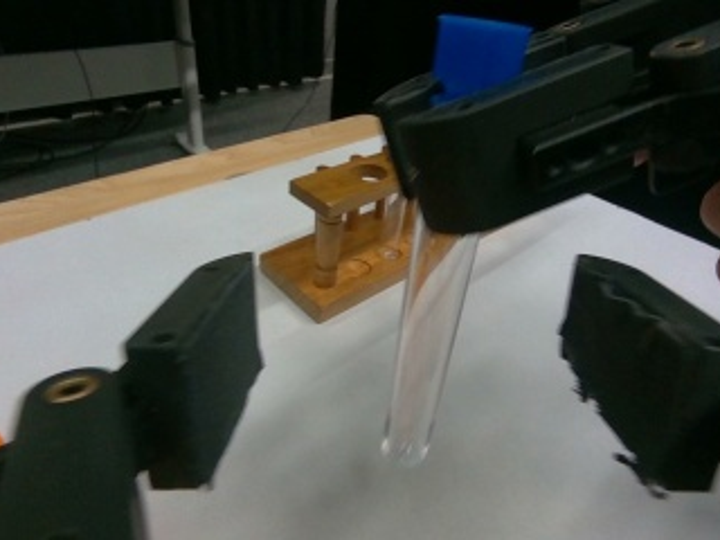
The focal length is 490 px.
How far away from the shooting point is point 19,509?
0.158ft

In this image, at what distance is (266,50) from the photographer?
7.825 feet

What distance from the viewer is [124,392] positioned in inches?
2.78

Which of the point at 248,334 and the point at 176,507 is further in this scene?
the point at 176,507

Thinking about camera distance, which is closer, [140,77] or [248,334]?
[248,334]

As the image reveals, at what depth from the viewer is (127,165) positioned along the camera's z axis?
68.98 inches

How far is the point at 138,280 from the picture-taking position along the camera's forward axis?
32.6cm

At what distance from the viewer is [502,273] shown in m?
0.371

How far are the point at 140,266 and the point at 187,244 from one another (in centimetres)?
3.8

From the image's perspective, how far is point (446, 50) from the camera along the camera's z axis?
94 mm

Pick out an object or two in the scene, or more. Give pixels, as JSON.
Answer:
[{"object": "tube", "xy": [430, 338]}]

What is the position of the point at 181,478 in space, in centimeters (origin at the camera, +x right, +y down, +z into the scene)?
(-2.8, 3.3, 7.7)

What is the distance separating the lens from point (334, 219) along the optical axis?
0.924 ft

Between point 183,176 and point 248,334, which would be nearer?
point 248,334

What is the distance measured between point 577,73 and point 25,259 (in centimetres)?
36.3

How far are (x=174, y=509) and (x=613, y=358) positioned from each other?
0.650ft

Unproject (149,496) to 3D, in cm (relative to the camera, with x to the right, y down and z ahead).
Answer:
(-9.2, 9.9, 21.4)

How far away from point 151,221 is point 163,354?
34.3cm
